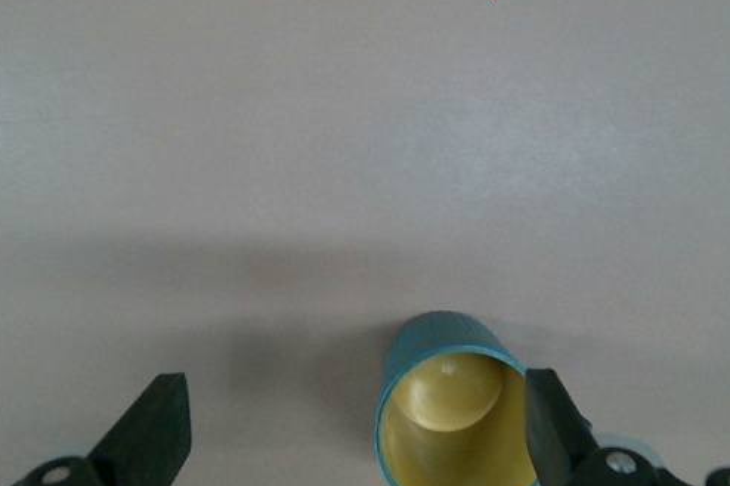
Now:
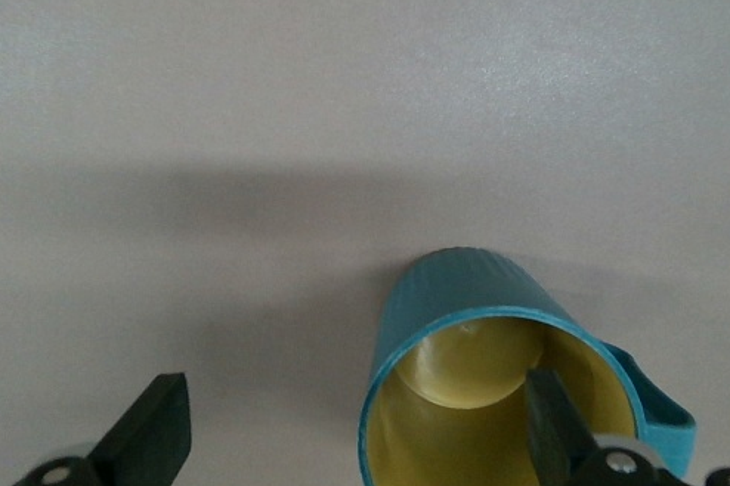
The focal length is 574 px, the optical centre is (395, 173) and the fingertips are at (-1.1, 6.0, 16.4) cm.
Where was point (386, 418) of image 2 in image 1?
[392, 432]
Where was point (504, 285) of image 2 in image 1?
[473, 333]
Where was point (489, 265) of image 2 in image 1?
[462, 321]
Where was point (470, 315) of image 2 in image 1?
[451, 350]
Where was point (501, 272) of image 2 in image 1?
[470, 325]
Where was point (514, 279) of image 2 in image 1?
[480, 331]
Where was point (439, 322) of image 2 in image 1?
[428, 354]
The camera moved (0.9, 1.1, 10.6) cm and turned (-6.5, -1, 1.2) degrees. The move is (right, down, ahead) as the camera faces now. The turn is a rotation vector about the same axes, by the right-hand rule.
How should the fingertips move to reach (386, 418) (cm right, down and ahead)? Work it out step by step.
Same point in image 1: (392, 432)
Lens distortion: small
Without the rotation = (392, 432) rotated by (6.5, 1, -1.2) degrees = (406, 357)
Parallax in y = 357 - 418 = -61 px
Pixels from centre = 357 - 173 = 184 px
Depth = (focal length * move down - pixels from centre * move ahead) / parallax = (574 * 1.1 - 184 * 10.6) / (-61) = (631.4 - 1950.4) / (-61) = -1319 / (-61) = 21.6 cm
Right of the camera = (x - centre x) * depth / focal length = (386 - 395) * 21.6 / 574 = -0.3 cm
Down from the camera = (y - centre y) * depth / focal length = (418 - 173) * 21.6 / 574 = 9.2 cm
Offset = (right, down, depth) - fingertips = (-0.3, 9.2, 21.6) - (-1.1, 6.0, 16.4) = (0.8, 3.2, 5.2) cm
If I closed now, would that point be between the fingertips? no
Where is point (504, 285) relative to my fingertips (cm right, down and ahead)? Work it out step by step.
Same point in image 1: (473, 333)
Lens distortion: small, but the parallax is too slight for a reliable depth
Estimated depth ~ 18.8 cm
Right of the camera = (x - centre x) * depth / focal length = (504 - 395) * 18.8 / 574 = 3.6 cm
Down from the camera = (y - centre y) * depth / focal length = (285 - 173) * 18.8 / 574 = 3.7 cm
Offset = (right, down, depth) - fingertips = (3.6, 3.7, 18.8) - (-1.1, 6.0, 16.4) = (4.7, -2.3, 2.4) cm
If I closed now, would that point be between the fingertips? no
